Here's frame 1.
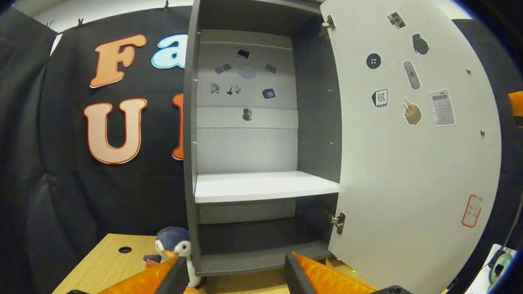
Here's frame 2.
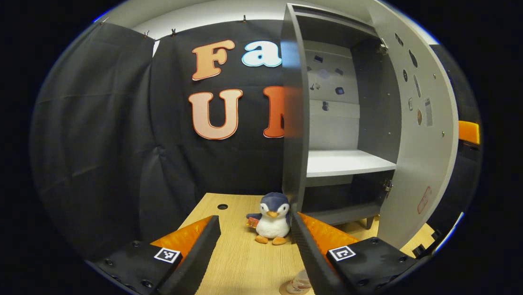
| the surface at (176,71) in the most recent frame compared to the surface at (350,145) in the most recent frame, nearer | the surface at (350,145) in the most recent frame |
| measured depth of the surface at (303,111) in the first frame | 68.8 cm |
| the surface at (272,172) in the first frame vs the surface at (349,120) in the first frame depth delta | 21.6 cm |
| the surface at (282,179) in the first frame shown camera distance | 55.7 cm |
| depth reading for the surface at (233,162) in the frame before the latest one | 66.7 cm |
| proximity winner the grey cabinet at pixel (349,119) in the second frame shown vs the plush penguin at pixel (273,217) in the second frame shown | the plush penguin |
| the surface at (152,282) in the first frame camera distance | 8.3 cm |
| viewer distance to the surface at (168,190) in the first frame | 76.3 cm |
